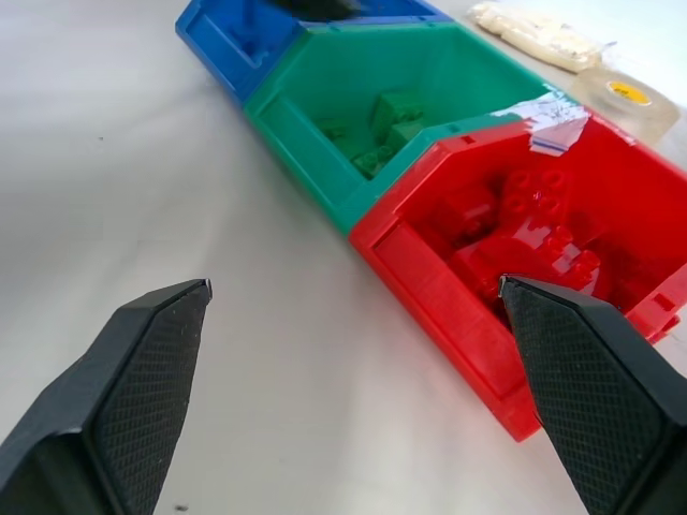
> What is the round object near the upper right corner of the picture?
A roll of tape
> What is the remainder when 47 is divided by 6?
Five
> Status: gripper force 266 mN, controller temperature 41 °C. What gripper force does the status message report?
The reported gripper force is 266 mN.
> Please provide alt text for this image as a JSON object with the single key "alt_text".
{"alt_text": "A robotic gripper above a pale surface beside a row of blue, green and red bins, with toy bricks inside the green and red ones."}
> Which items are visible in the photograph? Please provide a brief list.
Coloured bins, toy bricks, tape roll, gripper fingers
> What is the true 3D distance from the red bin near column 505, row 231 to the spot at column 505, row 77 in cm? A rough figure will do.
13 cm
